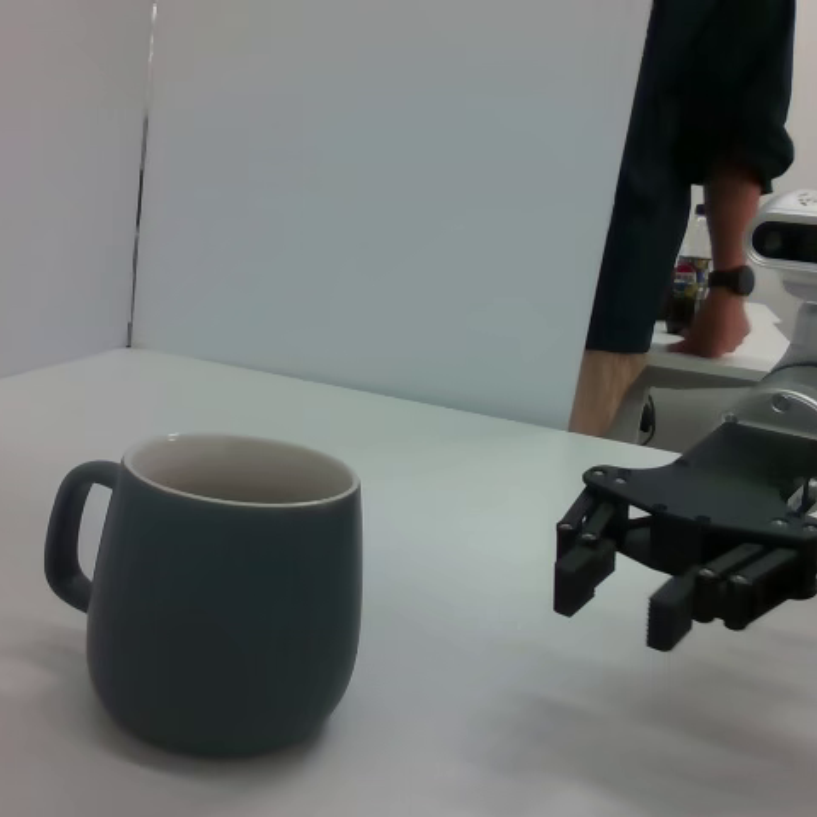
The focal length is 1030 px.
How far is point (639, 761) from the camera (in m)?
0.376
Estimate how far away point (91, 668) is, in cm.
35.8
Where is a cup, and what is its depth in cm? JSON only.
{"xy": [218, 599], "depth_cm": 32.8}
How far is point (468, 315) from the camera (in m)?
0.874
